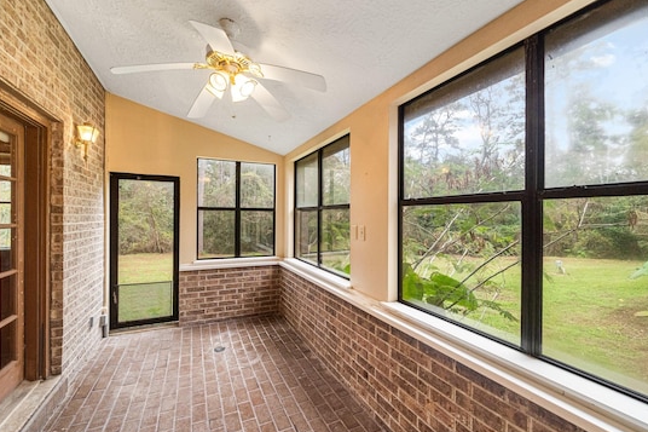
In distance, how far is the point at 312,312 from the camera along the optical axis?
325cm

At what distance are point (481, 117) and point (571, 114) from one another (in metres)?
0.45

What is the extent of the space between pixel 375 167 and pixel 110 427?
2.77 metres

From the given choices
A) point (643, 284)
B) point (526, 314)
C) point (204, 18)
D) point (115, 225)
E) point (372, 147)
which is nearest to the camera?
point (643, 284)

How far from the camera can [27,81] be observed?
1.79 metres

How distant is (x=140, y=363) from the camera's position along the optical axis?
2811mm

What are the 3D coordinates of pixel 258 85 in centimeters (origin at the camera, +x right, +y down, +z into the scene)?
(-41, -81, 176)

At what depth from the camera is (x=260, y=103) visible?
202 cm

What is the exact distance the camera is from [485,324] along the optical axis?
1.64 m

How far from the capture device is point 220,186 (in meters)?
4.13

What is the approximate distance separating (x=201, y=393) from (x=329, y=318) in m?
1.30

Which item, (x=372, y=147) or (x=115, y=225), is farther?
(x=115, y=225)

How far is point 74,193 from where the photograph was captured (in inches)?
97.6

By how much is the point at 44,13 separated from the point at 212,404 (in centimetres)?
316

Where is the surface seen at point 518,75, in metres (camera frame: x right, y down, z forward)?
(1.00, -0.73, 1.52)

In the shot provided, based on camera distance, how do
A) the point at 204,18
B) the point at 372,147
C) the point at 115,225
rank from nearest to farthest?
the point at 204,18 → the point at 372,147 → the point at 115,225

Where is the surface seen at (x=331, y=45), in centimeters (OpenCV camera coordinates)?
(5, -111, 187)

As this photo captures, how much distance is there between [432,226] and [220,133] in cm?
330

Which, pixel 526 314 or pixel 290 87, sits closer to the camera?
pixel 526 314

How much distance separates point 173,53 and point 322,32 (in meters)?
1.42

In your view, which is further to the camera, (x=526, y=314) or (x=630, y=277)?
(x=526, y=314)

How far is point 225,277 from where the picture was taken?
4.01 m

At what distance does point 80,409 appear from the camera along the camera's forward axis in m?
2.12
